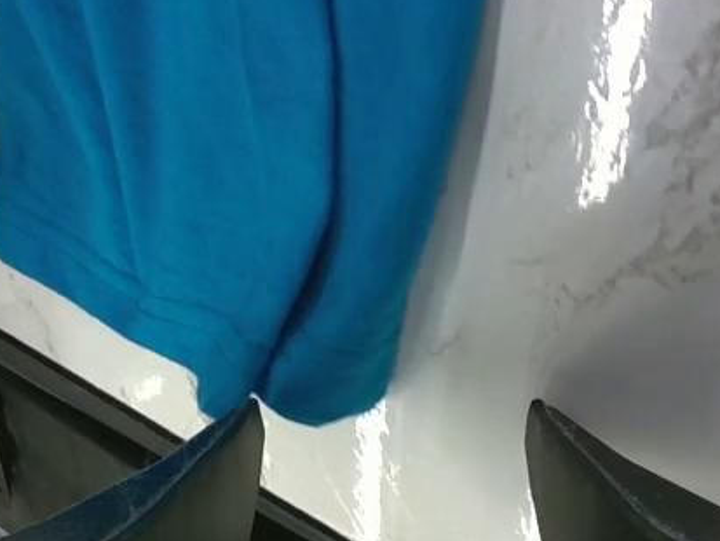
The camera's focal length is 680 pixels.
Query: What distance is the spot at pixel (257, 81) from the camera at? Tell me briefly.
Result: 15.9 cm or so.
Query: Estimate the distance from the camera to the spot at pixel (454, 512). Tell me briefly.
Result: Around 17.2 cm.
Query: The spot at pixel (422, 182) vs the spot at pixel (612, 466): is the first one nearer the camera? Reply YES or NO.
Result: NO.
Query: Depth estimate for the spot at pixel (394, 61), please. Tell me briefly.
Result: Estimated at 13.8 cm.
